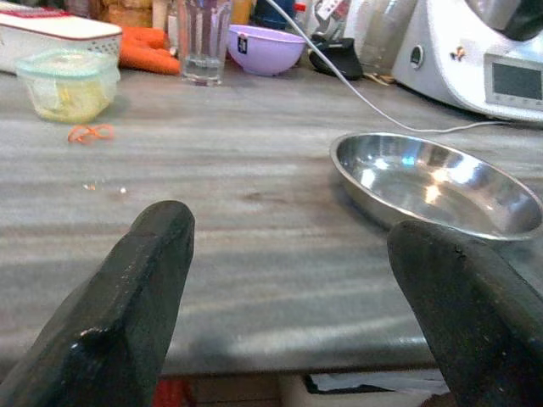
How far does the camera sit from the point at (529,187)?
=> 33.6 centimeters
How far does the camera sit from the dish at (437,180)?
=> 29.4 centimeters
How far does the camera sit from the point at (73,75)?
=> 28.1 centimeters
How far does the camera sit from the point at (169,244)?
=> 7.8 centimeters
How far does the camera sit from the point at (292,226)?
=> 22.5 centimeters
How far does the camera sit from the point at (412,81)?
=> 64.3 centimeters
